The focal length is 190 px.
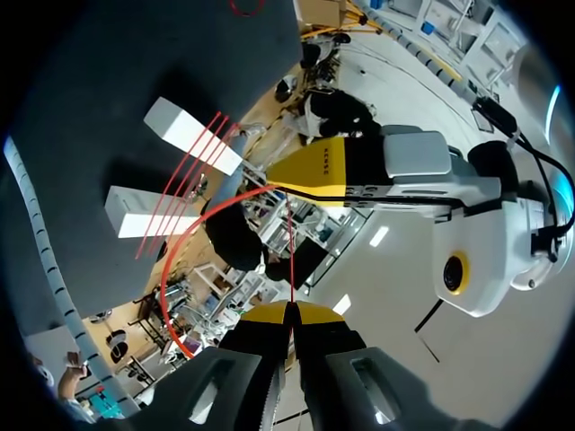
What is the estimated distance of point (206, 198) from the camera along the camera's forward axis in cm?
202.8

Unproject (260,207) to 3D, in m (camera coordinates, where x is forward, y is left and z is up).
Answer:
(3.293, 0.553, 0.207)

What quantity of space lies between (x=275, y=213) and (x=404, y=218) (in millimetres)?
3279

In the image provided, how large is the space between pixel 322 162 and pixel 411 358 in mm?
1979

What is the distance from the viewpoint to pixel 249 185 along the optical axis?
2688 mm

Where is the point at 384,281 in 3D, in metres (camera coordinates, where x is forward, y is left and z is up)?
(2.817, -1.546, -1.045)

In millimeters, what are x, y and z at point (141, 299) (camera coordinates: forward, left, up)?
(1785, 2048, -1083)

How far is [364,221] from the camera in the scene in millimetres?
6123

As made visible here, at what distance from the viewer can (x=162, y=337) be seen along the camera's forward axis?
1.987m

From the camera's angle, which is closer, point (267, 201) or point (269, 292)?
point (267, 201)

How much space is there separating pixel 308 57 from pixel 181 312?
3.634 meters

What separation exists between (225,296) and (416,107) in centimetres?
409.7

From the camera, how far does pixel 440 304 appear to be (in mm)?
1299

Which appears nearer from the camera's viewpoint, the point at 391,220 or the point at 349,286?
the point at 349,286

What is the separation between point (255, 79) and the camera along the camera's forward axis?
1.420 ft

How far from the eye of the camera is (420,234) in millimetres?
2647

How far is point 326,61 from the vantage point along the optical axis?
1.757 m

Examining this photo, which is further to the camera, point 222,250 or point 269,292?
point 269,292

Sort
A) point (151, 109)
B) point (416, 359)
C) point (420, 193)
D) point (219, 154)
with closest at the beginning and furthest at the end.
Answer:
point (420, 193) → point (151, 109) → point (219, 154) → point (416, 359)

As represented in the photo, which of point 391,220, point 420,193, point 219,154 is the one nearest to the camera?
point 420,193

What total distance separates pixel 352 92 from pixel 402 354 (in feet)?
11.969

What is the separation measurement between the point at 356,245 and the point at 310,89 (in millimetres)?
5315

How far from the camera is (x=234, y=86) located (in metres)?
0.396
